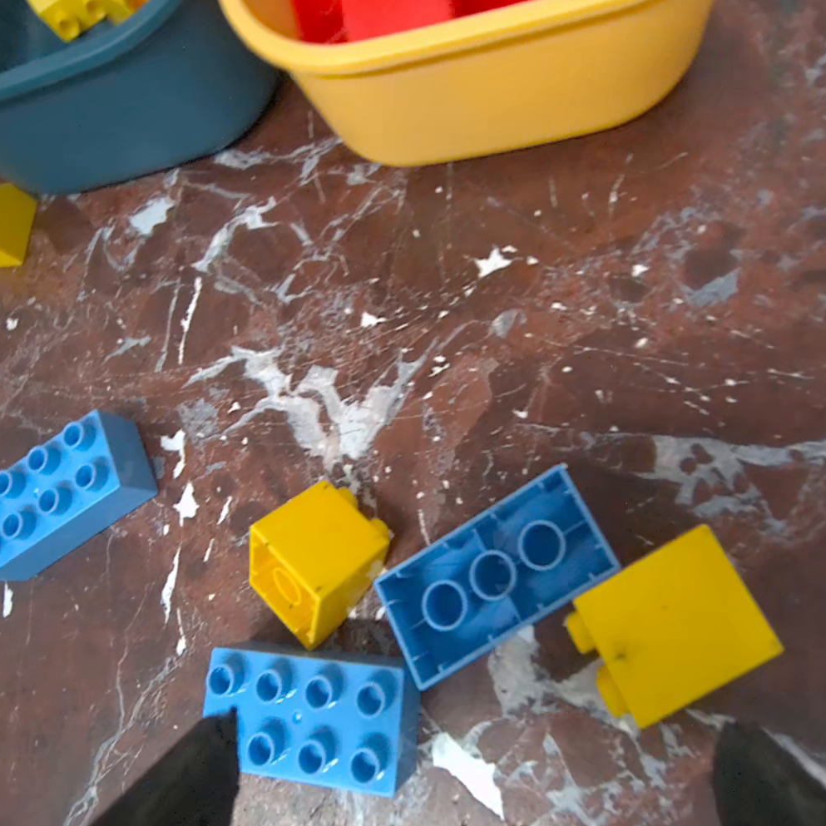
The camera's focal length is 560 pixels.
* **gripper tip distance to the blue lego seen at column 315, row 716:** 8.8 cm
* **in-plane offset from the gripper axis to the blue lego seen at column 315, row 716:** left by 4.3 cm, down by 5.9 cm
